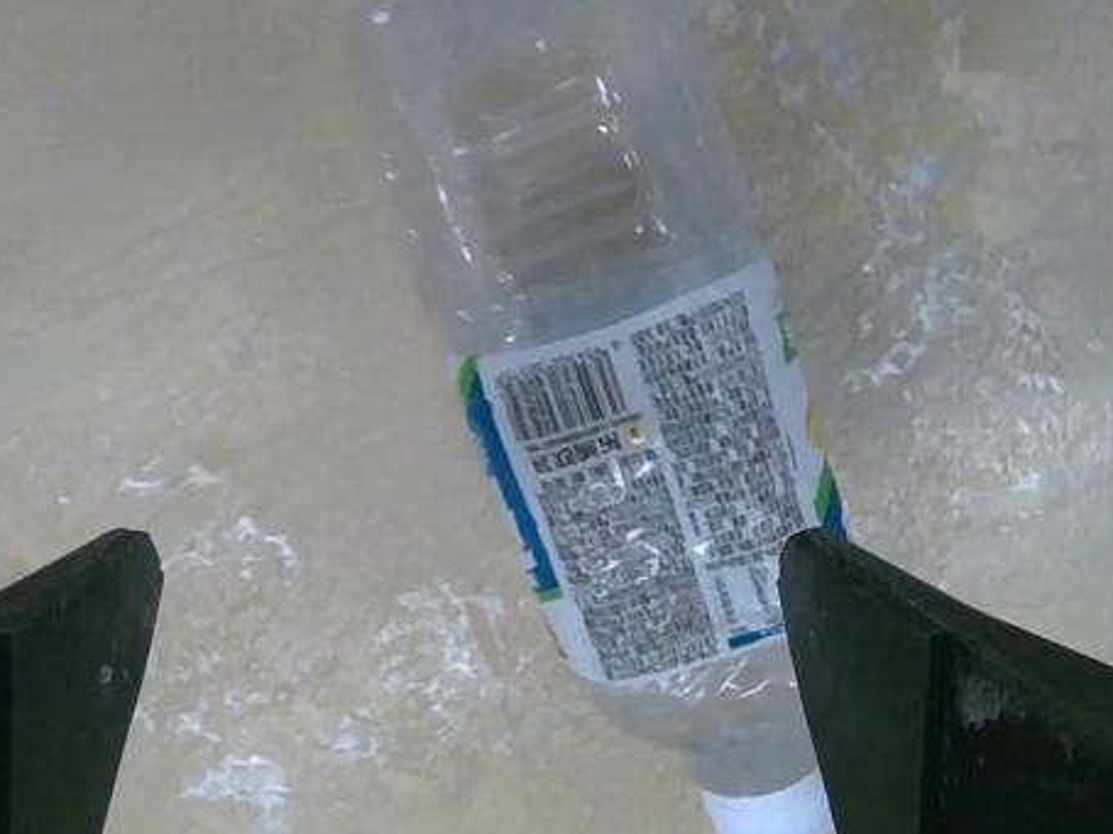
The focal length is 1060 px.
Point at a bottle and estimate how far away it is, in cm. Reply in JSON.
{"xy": [598, 284], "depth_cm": 18.8}
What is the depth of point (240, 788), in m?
0.31
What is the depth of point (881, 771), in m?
0.11
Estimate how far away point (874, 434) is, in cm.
25.0
